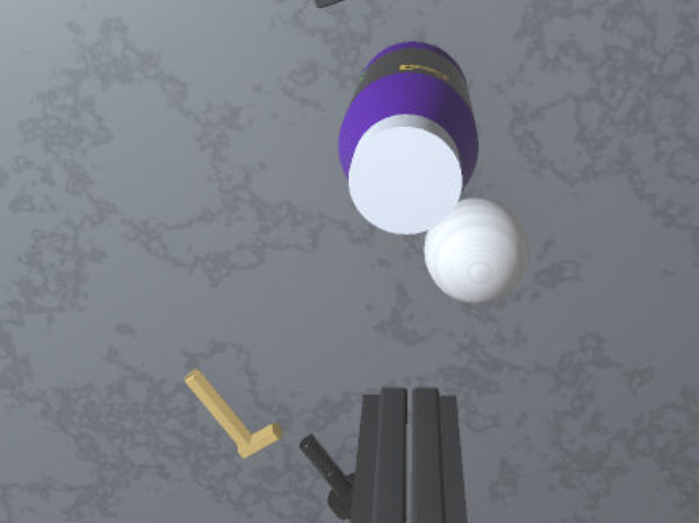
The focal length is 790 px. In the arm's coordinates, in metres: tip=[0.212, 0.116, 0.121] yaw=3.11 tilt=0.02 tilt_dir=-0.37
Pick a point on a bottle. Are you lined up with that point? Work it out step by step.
Bottle: at (409, 138)
Spot straight below the gripper: (419, 188)
Offset right in the picture ≈ -0.002 m
Offset up in the picture ≈ 0.050 m
Picture right, in the arm's axes = (cos(yaw), sin(yaw)) = (cos(3.11), sin(3.11)) = (-1.000, 0.032)
Picture up, in the arm's axes = (-sin(yaw), cos(yaw)) = (-0.032, -1.000)
Move = offset right × picture right + offset up × picture up = -0.002 × (-1.000, 0.032) + 0.050 × (-0.032, -1.000) = (0.000, -0.050) m
Target = tip + move = (0.212, 0.116) + (0.000, -0.050) = (0.212, 0.066) m
Length of the move = √(0.000² + (-0.050)²) = 0.050 m
Lined up (within 0.02 m)? 0.050 ≥ 0.02, so no
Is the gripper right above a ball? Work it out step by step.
Ball: at (477, 251)
Spot straight below the gripper: (419, 188)
Offset right in the picture ≈ 0.022 m
Offset up in the picture ≈ -0.009 m
Picture right, in the arm's axes = (cos(yaw), sin(yaw)) = (cos(3.11), sin(3.11)) = (-1.000, 0.032)
Picture up, in the arm's axes = (-sin(yaw), cos(yaw)) = (-0.032, -1.000)
Move = offset right × picture right + offset up × picture up = 0.022 × (-1.000, 0.032) + (-0.009) × (-0.032, -1.000) = (-0.022, 0.010) m
Target = tip + move = (0.212, 0.116) + (-0.022, 0.010) = (0.190, 0.126) m
Length of the move = √((-0.022)² + 0.010²) = 0.024 m
Lined up (within 0.02 m)? 0.024 ≥ 0.02, so no
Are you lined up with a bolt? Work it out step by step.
Bolt: at (333, 476)
Spot straight below the gripper: (419, 188)
Offset right in the picture ≈ -0.034 m
Offset up in the picture ≈ -0.127 m
Picture right, in the arm's axes = (cos(yaw), sin(yaw)) = (cos(3.11), sin(3.11)) = (-1.000, 0.032)
Picture up, in the arm's axes = (-sin(yaw), cos(yaw)) = (-0.032, -1.000)
Move = offset right × picture right + offset up × picture up = -0.034 × (-1.000, 0.032) + (-0.127) × (-0.032, -1.000) = (0.038, 0.126) m
Target = tip + move = (0.212, 0.116) + (0.038, 0.126) = (0.250, 0.242) m
Length of the move = √(0.038² + 0.126²) = 0.132 m
Lined up (within 0.02 m)? 0.132 ≥ 0.02, so no
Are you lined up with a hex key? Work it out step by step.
Hex key: at (230, 419)
Spot straight below the gripper: (419, 188)
Offset right in the picture ≈ -0.080 m
Offset up in the picture ≈ -0.105 m
Picture right, in the arm's axes = (cos(yaw), sin(yaw)) = (cos(3.11), sin(3.11)) = (-1.000, 0.032)
Picture up, in the arm's axes = (-sin(yaw), cos(yaw)) = (-0.032, -1.000)
Move = offset right × picture right + offset up × picture up = -0.080 × (-1.000, 0.032) + (-0.105) × (-0.032, -1.000) = (0.083, 0.102) m
Target = tip + move = (0.212, 0.116) + (0.083, 0.102) = (0.295, 0.218) m
Length of the move = √(0.083² + 0.102²) = 0.132 m
Lined up (within 0.02 m)? 0.132 ≥ 0.02, so no
